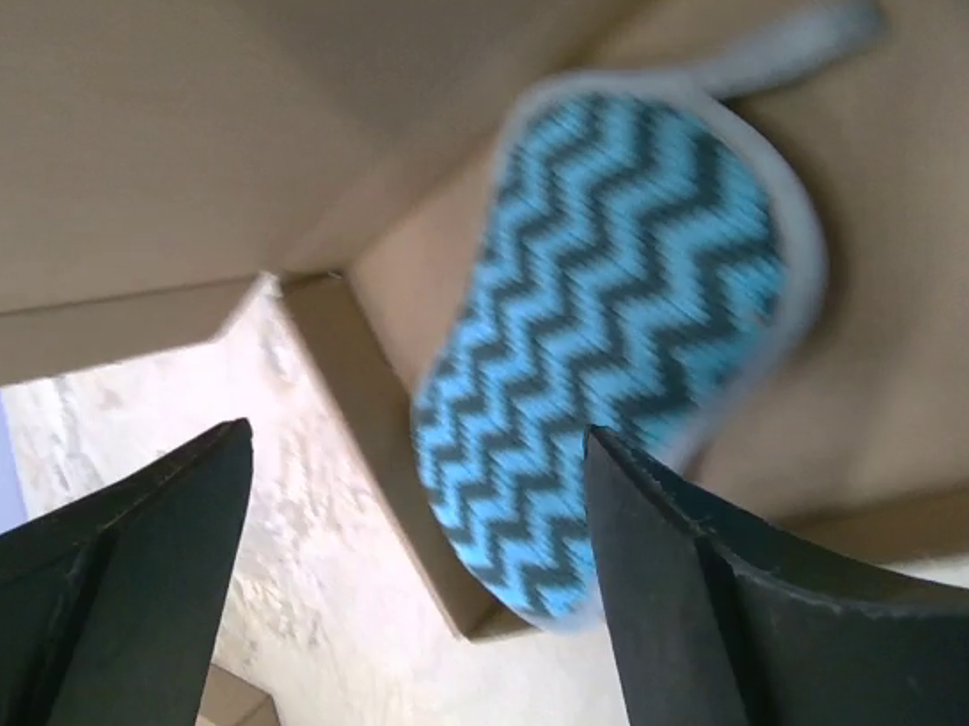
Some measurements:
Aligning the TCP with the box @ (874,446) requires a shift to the right.
